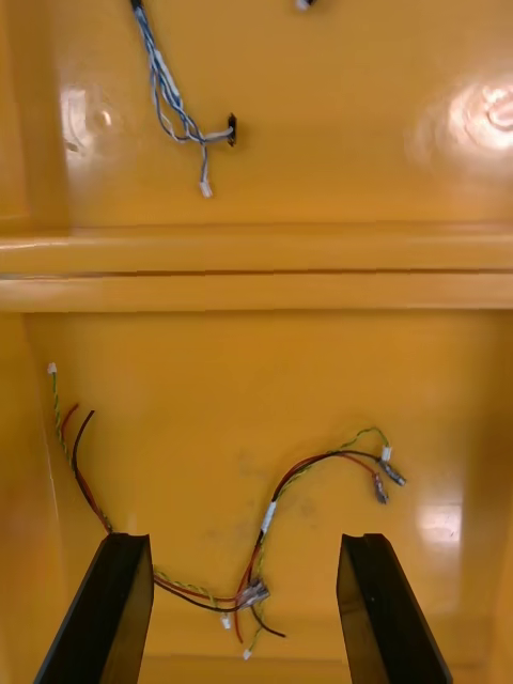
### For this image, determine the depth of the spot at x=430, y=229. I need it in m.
0.203 m

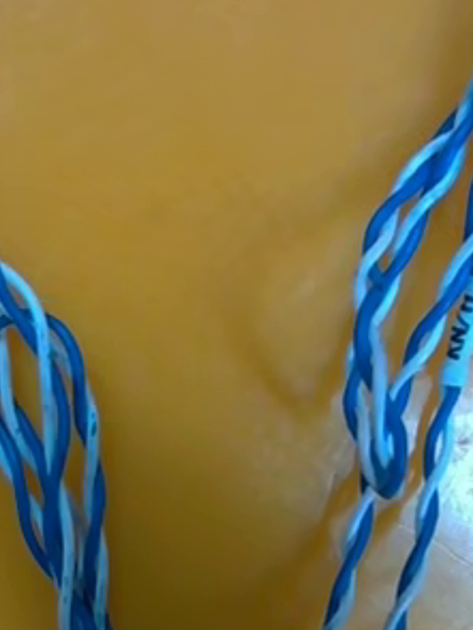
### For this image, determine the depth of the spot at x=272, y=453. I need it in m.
0.087 m

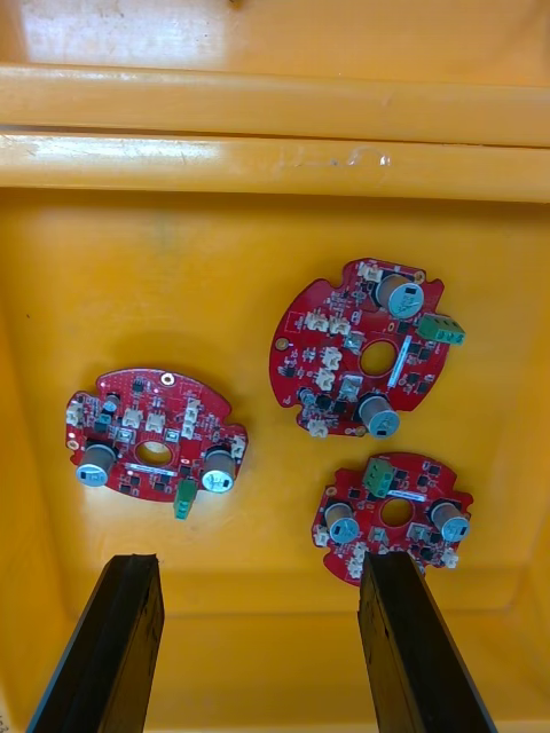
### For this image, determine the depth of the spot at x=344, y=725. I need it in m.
0.258 m

